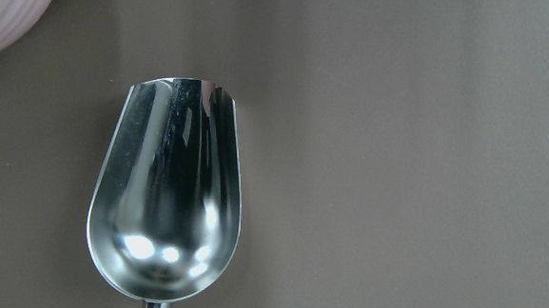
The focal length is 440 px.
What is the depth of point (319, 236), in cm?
32.5
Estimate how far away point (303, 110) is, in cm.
31.5
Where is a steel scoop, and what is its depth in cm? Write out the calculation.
Location: (164, 222)
Opposite edges: (89, 247), (234, 247)
Apparent span = 234 - 89 = 145 px
Actual span: about 9.3 cm
Distance from the camera = focal length * actual span / apparent span = 440 * 9.3 / 145 = 28.2 cm
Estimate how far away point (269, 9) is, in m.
0.307
